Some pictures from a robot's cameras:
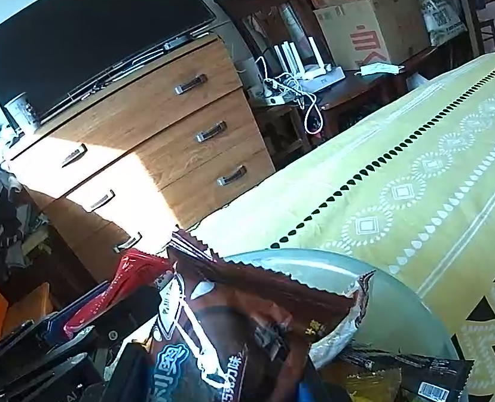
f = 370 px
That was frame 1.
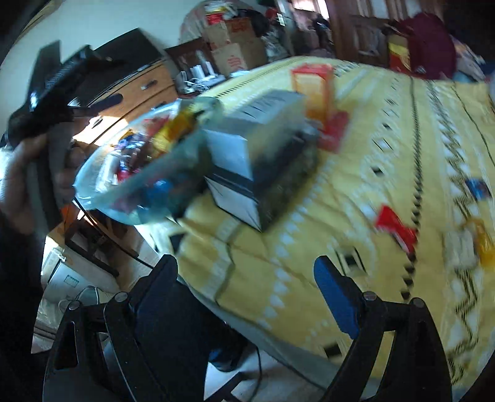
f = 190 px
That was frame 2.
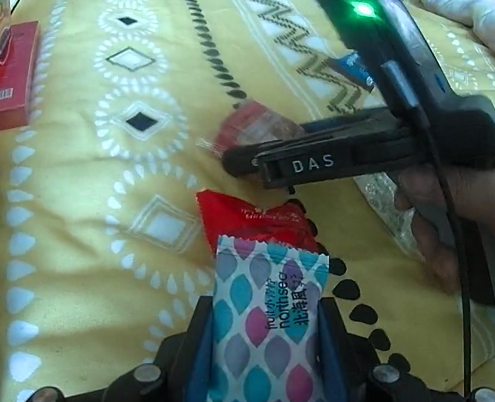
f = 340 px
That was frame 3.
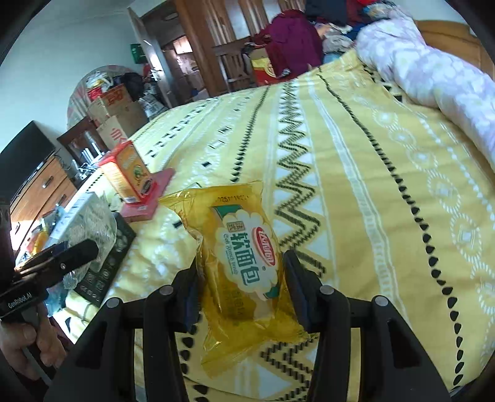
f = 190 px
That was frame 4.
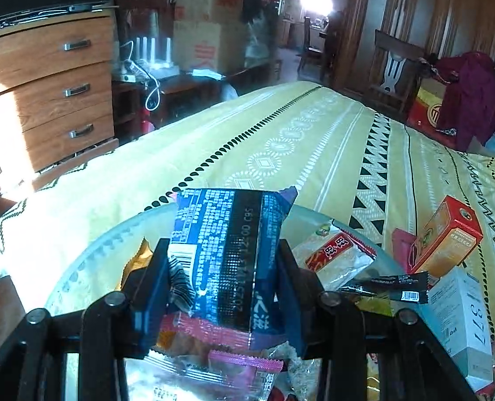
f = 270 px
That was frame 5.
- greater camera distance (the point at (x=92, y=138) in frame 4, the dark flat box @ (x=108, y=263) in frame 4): the point at (x=92, y=138) in frame 4
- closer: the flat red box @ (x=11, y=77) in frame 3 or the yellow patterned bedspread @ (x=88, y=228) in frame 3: the yellow patterned bedspread
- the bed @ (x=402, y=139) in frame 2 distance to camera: 318 millimetres
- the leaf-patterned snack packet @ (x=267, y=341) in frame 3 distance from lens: 96 millimetres
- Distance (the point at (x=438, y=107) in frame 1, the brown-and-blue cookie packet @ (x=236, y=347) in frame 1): 838 millimetres
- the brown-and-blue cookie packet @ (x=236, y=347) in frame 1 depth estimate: 94 millimetres
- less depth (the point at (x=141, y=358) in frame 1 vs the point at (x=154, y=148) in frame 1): the point at (x=141, y=358) in frame 1
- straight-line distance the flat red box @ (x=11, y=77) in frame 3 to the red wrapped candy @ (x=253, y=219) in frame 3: 243 millimetres
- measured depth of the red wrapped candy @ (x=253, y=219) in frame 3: 198 millimetres
